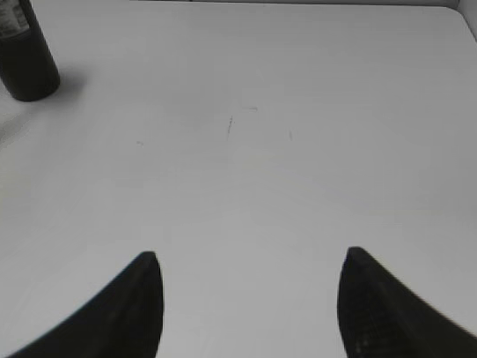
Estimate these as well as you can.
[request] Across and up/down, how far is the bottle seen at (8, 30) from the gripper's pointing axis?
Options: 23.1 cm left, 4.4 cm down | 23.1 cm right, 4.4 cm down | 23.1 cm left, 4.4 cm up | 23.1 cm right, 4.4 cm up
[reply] 23.1 cm left, 4.4 cm up
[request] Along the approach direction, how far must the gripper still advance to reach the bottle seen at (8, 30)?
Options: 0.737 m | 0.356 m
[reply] 0.356 m
